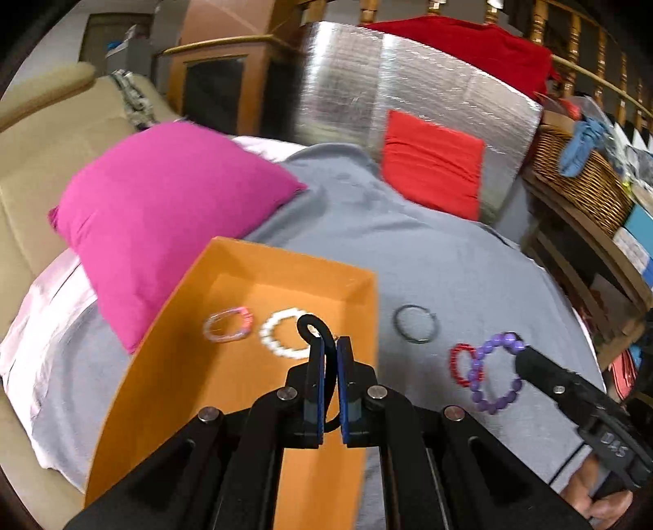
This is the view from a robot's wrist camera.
Say the depth of pixel column 172, row 295.
Answer:
20.7cm
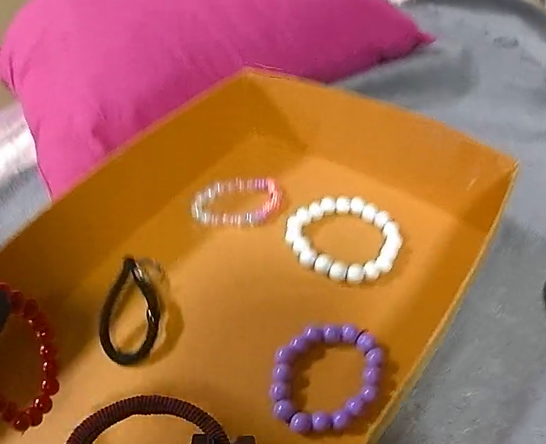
Say the depth of pixel column 514, row 311.
Answer:
22.3cm
